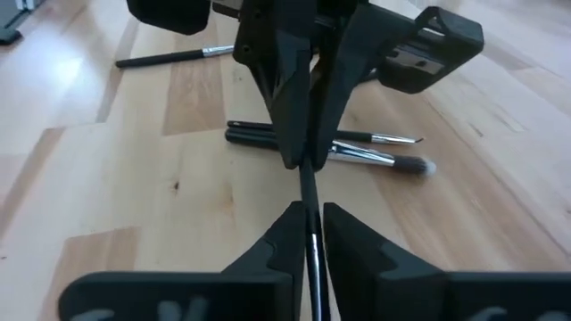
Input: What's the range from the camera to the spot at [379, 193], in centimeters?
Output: 17.1 cm
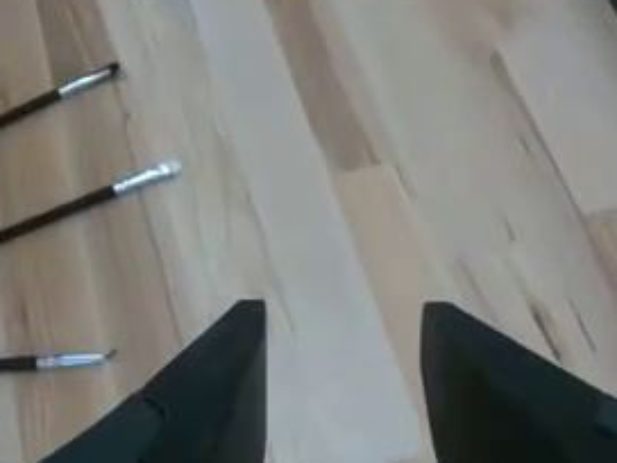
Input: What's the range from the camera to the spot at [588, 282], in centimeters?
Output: 39.1 cm
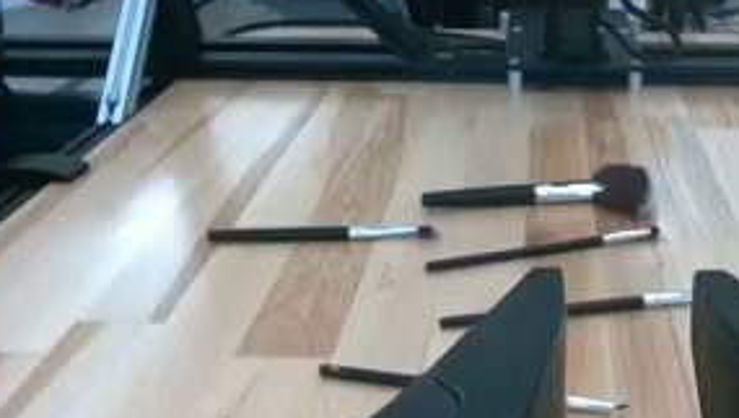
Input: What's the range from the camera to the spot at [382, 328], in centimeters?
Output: 42.1 cm
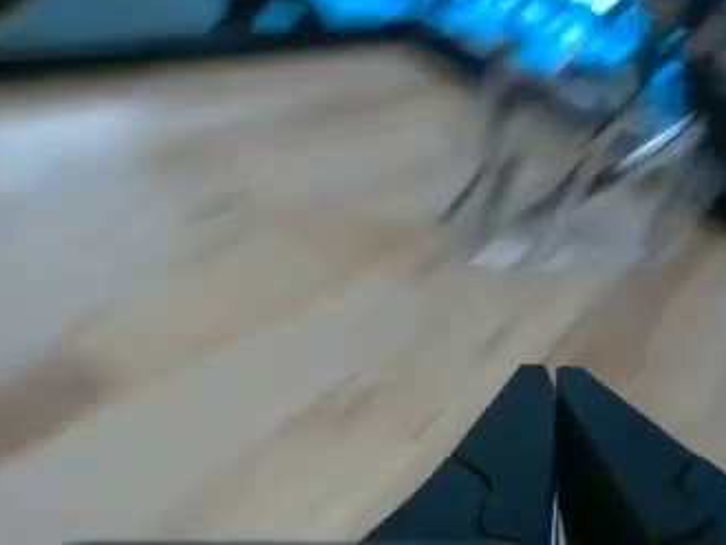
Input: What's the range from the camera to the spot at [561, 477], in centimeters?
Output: 8.6 cm
